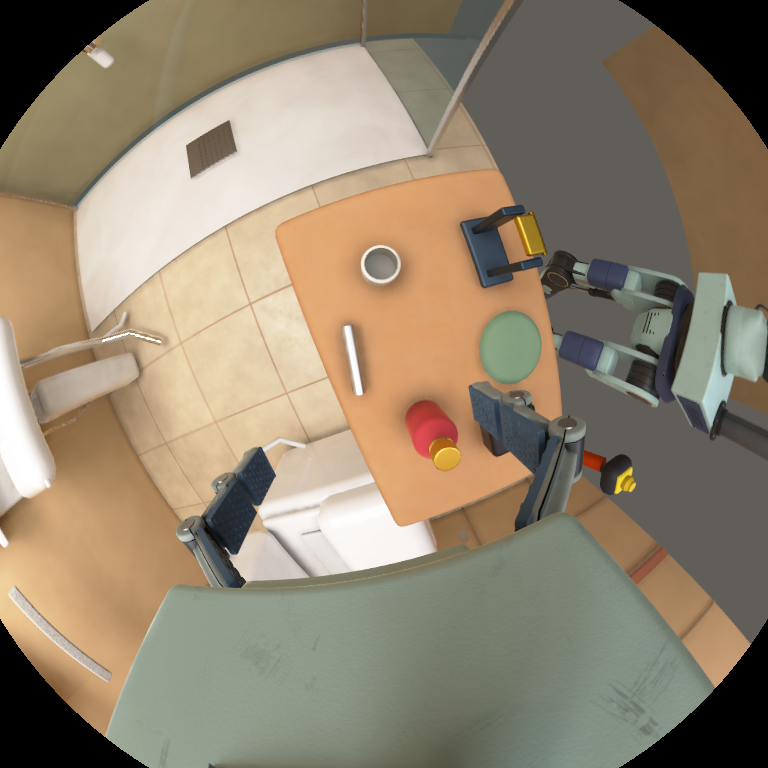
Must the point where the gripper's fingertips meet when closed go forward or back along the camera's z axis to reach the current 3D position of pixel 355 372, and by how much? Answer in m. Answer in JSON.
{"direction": "forward", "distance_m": 0.215}

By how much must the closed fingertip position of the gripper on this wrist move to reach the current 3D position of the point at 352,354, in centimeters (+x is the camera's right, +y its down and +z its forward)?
(-3.3, -7.3, 20.8)

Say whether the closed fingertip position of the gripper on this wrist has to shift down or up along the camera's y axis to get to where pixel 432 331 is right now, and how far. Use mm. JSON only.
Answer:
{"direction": "up", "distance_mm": 110}

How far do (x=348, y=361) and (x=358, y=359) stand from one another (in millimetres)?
14

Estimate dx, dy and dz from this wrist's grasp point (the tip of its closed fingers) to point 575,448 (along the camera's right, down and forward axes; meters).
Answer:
(0.084, -0.007, -0.084)

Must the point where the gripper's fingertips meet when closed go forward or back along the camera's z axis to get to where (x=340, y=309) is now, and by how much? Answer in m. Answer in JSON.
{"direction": "forward", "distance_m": 0.209}

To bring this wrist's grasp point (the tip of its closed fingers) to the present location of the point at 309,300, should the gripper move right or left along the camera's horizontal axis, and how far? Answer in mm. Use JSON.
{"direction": "left", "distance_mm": 96}

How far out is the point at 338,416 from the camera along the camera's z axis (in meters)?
1.265

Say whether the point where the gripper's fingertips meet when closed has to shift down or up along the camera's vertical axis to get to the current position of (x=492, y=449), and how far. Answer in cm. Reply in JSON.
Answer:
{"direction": "down", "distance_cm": 7.3}

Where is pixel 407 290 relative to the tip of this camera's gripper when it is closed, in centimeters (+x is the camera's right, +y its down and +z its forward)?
(4.5, -16.7, 21.0)

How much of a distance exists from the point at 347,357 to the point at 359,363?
0.063ft

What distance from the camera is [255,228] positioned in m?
1.000

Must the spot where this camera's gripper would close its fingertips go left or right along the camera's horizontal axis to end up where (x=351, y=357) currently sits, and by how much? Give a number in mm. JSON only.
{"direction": "left", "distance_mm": 34}

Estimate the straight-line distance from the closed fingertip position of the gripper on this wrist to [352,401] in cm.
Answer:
24.9

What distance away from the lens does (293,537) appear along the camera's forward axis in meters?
0.798

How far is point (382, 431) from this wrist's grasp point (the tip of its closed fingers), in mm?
268

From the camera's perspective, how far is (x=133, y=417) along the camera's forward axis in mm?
1167

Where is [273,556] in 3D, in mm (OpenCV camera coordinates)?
(-355, 555, 700)

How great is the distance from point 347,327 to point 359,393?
0.096 meters

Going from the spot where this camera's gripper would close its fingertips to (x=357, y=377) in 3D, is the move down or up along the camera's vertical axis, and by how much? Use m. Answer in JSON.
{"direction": "up", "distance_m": 0.041}
